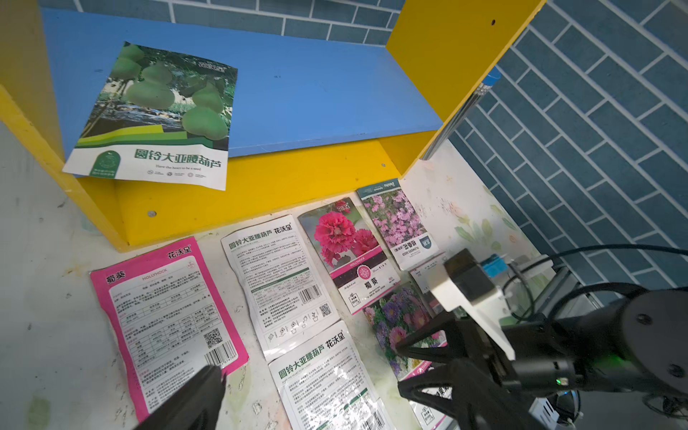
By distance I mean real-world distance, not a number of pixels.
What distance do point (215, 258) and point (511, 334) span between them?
0.361m

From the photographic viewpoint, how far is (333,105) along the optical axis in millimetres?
340

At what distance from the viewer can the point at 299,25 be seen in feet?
1.796

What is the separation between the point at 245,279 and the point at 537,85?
0.742m

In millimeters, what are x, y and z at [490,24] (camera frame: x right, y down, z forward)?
(217, -270, 338)

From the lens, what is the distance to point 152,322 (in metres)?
0.278

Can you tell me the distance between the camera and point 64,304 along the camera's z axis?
0.260m

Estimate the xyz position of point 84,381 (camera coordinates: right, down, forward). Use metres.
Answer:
(-0.252, 0.141, 0.240)

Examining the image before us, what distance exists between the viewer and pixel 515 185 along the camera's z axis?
0.659 metres

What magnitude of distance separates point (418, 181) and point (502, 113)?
310 mm

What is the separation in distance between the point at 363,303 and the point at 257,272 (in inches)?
6.56

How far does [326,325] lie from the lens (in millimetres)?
344

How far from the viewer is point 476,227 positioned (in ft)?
1.862

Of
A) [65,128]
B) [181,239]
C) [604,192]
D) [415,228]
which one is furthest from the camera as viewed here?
[604,192]

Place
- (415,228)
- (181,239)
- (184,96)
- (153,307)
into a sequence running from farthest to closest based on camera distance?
(415,228) → (181,239) → (153,307) → (184,96)

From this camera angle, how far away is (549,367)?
0.213 meters

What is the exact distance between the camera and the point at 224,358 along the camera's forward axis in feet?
0.941

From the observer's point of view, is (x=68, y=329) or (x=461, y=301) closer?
(x=461, y=301)

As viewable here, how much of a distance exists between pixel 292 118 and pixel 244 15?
1.146 feet

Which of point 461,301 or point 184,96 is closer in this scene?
point 461,301

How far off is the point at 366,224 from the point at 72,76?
39.5 cm

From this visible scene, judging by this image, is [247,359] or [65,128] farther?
[247,359]

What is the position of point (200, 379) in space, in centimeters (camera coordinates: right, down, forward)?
(-4.7, 4.8, 8.3)
